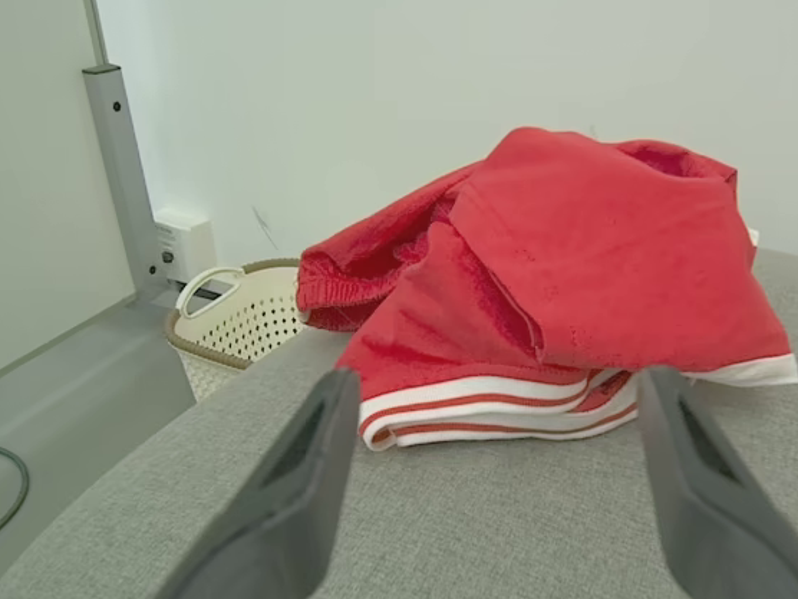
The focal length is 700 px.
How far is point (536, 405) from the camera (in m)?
0.262
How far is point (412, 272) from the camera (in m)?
0.282
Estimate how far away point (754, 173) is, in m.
0.614
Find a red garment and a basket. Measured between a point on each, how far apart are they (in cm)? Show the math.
Red garment: at (550, 275), depth ≈ 25.5 cm
Basket: at (250, 300), depth ≈ 85.8 cm
Gap in the image plane ≈ 30.9 cm
Depth gap = 85.8 − 25.5 = 60.3 cm
Total distance = √(gap in the image plane² + depth gap²) = √(30.9² + 60.3²) = 67.8 cm
